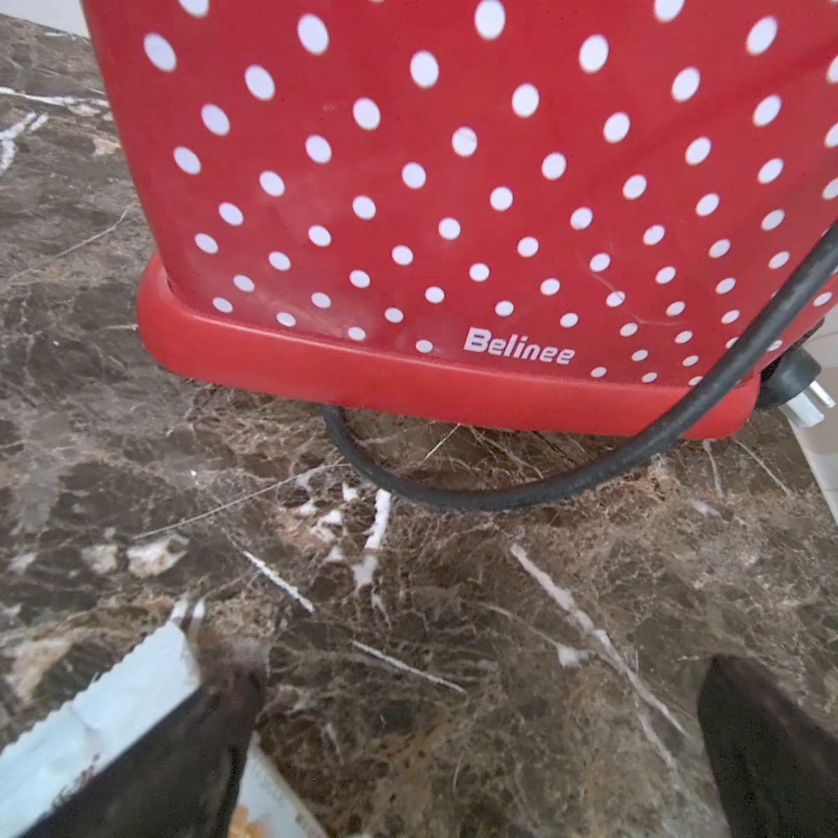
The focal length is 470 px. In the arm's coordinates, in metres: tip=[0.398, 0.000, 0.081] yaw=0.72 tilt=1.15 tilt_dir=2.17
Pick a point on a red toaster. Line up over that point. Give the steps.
Red toaster: at (467, 181)
Going straight down, the gripper lands at: (428, 728)
Error right in the image ≈ -0.018 m (measured parallel to the ground, though from here the point appears right of the landing spot)
Error up in the image ≈ 0.104 m
Image right, in the arm's axes = (cos(yaw), sin(yaw)) = (cos(0.72), sin(0.72)) = (0.752, 0.659)
Image up, in the arm's axes = (-sin(yaw), cos(yaw)) = (-0.659, 0.752)
Move = error right · image right + error up · image up = -0.018 · (0.752, 0.659) + 0.104 · (-0.659, 0.752) = (-0.082, 0.066) m
Goal = tip + move = (0.398, 0.000) + (-0.082, 0.066) = (0.316, 0.066) m
Length of the move = √((-0.082)² + 0.066²) = 0.105 m
Already lined up (within 0.02 m)? 0.105 ≥ 0.02, so no
